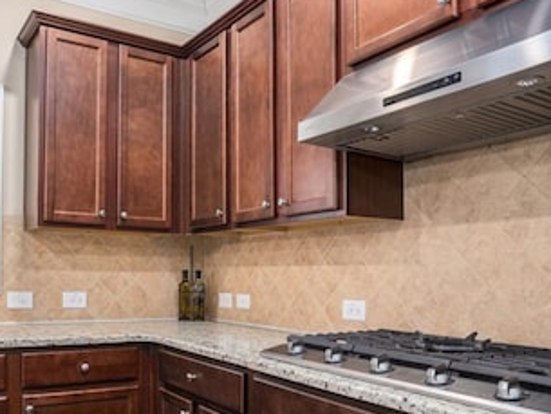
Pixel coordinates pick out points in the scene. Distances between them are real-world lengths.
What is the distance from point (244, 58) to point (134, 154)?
2.54 ft

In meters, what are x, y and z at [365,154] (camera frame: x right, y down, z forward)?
(0.33, -0.19, 2.31)

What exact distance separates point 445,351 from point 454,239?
59 cm

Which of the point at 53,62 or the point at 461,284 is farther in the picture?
the point at 53,62

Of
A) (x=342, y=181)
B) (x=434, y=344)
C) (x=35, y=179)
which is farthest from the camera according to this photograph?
(x=35, y=179)

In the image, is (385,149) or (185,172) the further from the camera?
(185,172)

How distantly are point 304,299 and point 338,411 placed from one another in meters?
1.21

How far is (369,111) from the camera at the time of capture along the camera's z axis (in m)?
1.87

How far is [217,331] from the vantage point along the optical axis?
281cm

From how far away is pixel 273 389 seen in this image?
6.05ft

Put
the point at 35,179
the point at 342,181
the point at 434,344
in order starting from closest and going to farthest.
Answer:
the point at 434,344 → the point at 342,181 → the point at 35,179

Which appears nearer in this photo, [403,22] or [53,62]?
[403,22]

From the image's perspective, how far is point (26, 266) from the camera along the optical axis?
2.98m

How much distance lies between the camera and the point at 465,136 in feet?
6.83

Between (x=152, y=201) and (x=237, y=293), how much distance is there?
0.70 meters

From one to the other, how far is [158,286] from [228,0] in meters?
1.76

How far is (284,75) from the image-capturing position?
100 inches

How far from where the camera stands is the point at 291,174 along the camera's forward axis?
2.46 m

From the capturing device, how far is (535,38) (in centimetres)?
146

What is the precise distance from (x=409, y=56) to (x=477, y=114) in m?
0.27

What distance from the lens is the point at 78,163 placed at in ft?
9.48

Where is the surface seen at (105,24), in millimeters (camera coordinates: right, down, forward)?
(-1012, -1071, 3468)

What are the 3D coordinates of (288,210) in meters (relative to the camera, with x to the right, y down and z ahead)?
(0.04, 0.02, 2.47)
